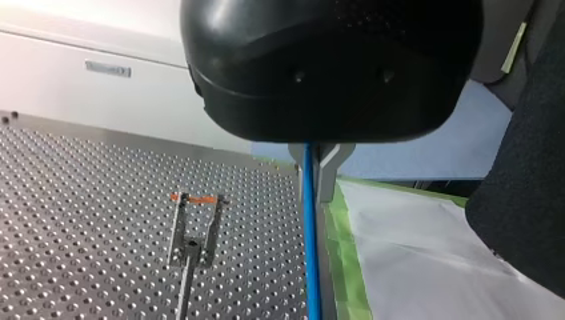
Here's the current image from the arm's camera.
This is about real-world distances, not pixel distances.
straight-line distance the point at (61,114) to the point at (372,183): 90 cm.
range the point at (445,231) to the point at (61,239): 58 cm.
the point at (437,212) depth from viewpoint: 74 cm.
